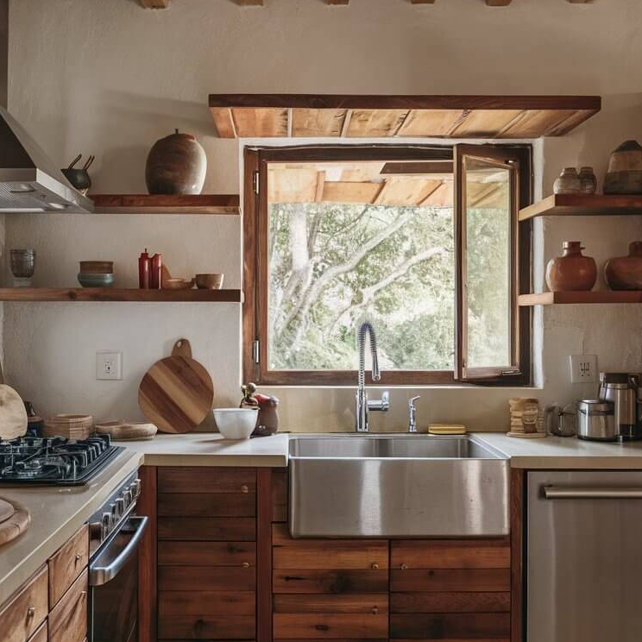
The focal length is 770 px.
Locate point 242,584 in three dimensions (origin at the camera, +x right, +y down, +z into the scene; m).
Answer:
(-0.25, 0.83, 2.38)

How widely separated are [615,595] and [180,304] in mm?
1827

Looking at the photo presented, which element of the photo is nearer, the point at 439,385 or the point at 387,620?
the point at 387,620

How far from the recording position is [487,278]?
10.1 feet

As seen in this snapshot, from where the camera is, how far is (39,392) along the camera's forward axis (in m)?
2.95

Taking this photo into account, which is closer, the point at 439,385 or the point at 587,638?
the point at 587,638

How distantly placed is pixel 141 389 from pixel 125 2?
1.51m

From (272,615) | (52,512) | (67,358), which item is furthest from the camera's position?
(67,358)

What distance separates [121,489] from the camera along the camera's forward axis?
2040mm

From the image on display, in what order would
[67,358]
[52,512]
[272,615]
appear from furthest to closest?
1. [67,358]
2. [272,615]
3. [52,512]

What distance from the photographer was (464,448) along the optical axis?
9.53ft

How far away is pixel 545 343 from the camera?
3.06 m

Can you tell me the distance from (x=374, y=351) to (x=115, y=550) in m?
1.31

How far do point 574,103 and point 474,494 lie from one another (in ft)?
4.53

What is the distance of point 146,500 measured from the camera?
2.38 m

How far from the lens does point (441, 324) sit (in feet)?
11.2

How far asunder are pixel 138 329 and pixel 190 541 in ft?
3.11

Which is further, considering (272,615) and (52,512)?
(272,615)

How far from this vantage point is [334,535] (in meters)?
2.37

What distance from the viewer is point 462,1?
10.1 feet

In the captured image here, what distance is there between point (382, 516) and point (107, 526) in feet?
2.91

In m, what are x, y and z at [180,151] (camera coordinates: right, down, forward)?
(-0.51, -0.62, 2.81)

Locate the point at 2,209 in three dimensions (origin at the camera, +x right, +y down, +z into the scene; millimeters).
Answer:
(-982, -344, 2342)
